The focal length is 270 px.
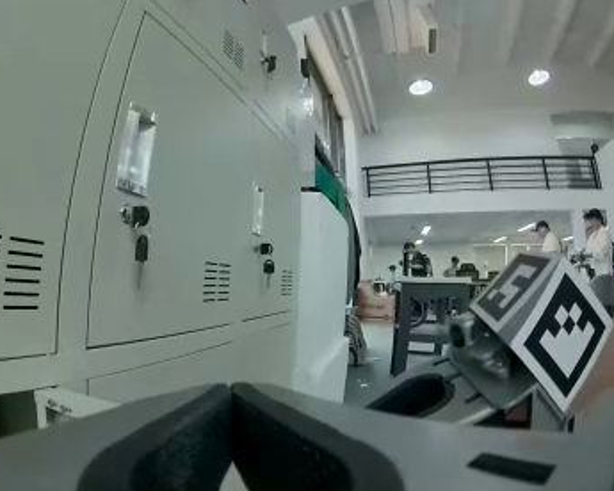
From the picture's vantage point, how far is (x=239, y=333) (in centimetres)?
45.0

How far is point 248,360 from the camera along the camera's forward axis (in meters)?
0.479

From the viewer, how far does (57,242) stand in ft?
0.528

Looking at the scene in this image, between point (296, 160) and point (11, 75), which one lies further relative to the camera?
point (296, 160)

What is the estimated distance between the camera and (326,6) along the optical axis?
1.350 metres

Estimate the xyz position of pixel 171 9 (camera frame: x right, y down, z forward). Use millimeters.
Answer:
(-171, -351, 282)

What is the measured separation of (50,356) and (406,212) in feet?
22.719

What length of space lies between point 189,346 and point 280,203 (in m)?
0.393

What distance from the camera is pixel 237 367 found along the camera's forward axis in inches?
17.41

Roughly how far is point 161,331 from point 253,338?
24.4 cm

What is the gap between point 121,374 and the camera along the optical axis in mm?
219

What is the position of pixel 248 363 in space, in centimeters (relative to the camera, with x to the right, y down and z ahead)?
(-10.3, 22.7, 47.9)

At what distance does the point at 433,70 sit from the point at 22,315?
664.0 centimetres

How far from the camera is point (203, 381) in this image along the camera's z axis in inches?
13.86

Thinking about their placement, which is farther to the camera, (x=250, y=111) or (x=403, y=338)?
(x=403, y=338)

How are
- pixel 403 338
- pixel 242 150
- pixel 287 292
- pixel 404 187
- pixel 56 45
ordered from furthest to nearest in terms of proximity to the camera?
1. pixel 404 187
2. pixel 403 338
3. pixel 287 292
4. pixel 242 150
5. pixel 56 45

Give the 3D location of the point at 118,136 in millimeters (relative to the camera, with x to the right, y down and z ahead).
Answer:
(-187, -117, 219)

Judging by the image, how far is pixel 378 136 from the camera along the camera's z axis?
6594 mm

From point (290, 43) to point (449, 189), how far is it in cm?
644.8

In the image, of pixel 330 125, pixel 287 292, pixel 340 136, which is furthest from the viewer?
pixel 340 136

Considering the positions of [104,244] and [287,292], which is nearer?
[104,244]

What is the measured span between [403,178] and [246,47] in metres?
6.611

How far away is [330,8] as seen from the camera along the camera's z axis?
136.2 centimetres
